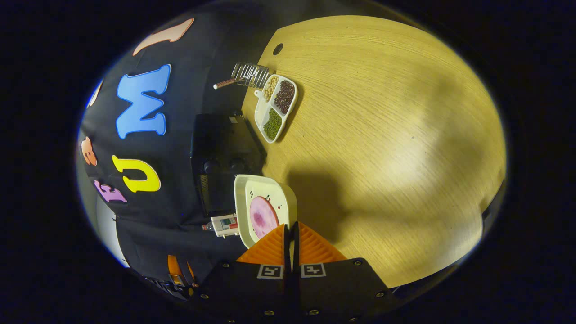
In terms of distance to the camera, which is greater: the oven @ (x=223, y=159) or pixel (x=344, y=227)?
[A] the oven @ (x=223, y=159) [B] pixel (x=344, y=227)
[A] the oven @ (x=223, y=159)
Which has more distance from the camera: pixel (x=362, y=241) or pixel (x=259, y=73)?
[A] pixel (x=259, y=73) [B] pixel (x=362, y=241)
[A] pixel (x=259, y=73)
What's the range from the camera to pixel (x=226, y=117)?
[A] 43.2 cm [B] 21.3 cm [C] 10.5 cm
[A] 43.2 cm
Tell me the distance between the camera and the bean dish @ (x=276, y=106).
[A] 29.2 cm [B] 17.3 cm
[A] 29.2 cm
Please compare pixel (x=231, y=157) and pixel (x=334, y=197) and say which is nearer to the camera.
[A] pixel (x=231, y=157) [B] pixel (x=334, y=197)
[B] pixel (x=334, y=197)
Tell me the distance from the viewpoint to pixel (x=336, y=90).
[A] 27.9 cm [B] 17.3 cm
[B] 17.3 cm
